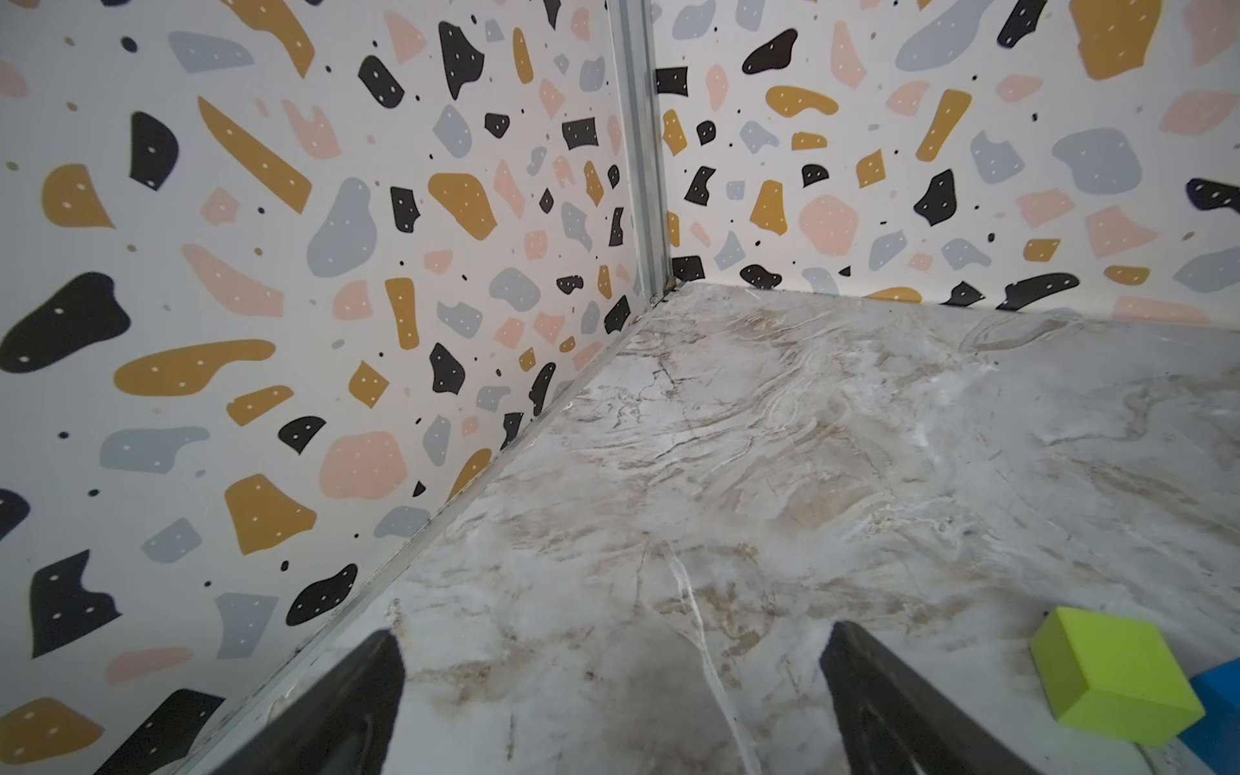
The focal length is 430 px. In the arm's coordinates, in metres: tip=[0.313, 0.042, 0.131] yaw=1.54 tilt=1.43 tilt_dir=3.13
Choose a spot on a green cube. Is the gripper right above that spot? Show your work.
Green cube: at (1115, 673)
Where the gripper would land: below the picture
Error right in the picture: about 0.172 m
Error up in the picture: about 0.026 m
Picture right, in the arm's axes = (cos(yaw), sin(yaw)) = (cos(1.54), sin(1.54)) = (0.031, 1.000)
Picture up, in the arm's axes = (-sin(yaw), cos(yaw)) = (-1.000, 0.031)
Move = error right * picture right + error up * picture up = 0.172 * (0.031, 1.000) + 0.026 * (-1.000, 0.031) = (-0.021, 0.173) m
New position = tip + move = (0.313, 0.042) + (-0.021, 0.173) = (0.292, 0.215) m
Distance to move = sqrt((-0.021)^2 + 0.173^2) = 0.174 m
Lined up (within 0.02 m)? 0.174 >= 0.02, so no
